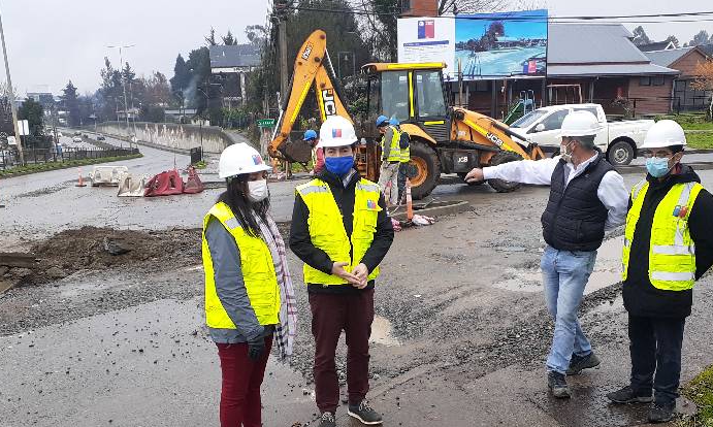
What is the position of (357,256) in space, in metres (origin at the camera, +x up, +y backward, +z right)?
(-0.28, -4.09, 0.01)

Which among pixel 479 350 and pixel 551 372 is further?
pixel 479 350

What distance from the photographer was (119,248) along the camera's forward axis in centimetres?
1034

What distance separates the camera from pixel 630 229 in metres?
4.18

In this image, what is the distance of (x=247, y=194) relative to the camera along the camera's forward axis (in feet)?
12.3

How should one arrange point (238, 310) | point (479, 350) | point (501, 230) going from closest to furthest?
point (238, 310), point (479, 350), point (501, 230)

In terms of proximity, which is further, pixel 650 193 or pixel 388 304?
pixel 388 304

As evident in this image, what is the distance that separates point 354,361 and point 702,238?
93.4 inches

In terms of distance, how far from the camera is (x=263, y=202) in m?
3.86

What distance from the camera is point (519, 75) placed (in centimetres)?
3688

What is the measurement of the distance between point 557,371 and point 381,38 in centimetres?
4160

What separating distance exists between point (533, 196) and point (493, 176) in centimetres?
1012

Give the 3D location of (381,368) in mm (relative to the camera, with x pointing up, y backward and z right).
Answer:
(-1352, -5389, 216)

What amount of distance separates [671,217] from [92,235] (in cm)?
1007

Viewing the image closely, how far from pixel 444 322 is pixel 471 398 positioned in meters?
1.84

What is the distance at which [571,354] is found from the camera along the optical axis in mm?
4533

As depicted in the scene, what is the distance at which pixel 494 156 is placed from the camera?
15.4m

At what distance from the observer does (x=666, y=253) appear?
3984mm

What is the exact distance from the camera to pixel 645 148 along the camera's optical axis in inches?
162

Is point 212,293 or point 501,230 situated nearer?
point 212,293

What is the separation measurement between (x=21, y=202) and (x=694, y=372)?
62.1 feet

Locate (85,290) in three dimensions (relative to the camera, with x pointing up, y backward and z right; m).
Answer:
(-1.07, -8.65, -3.78)

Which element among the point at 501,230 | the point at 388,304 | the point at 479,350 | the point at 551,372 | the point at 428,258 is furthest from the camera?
the point at 501,230
